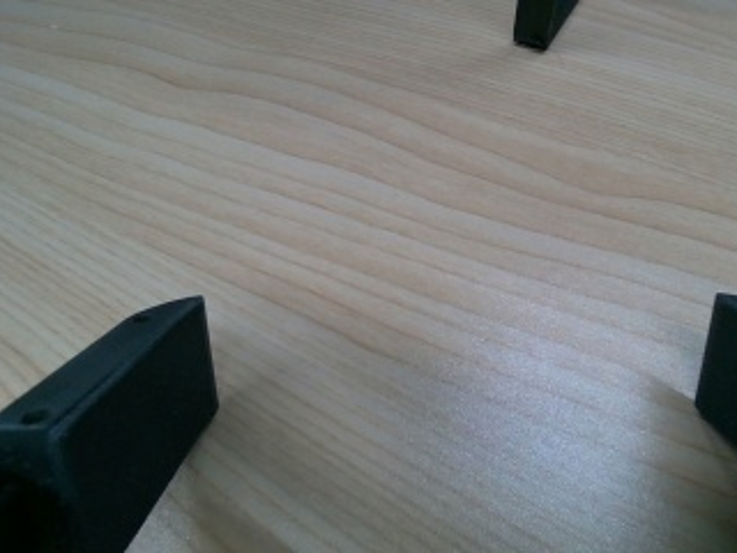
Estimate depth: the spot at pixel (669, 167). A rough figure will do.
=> 7 inches
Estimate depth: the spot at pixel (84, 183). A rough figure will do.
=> 8 inches
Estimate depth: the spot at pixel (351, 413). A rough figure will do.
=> 5 inches
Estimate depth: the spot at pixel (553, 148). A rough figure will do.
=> 7 inches
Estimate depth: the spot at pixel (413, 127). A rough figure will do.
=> 8 inches
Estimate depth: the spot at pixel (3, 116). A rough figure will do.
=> 9 inches
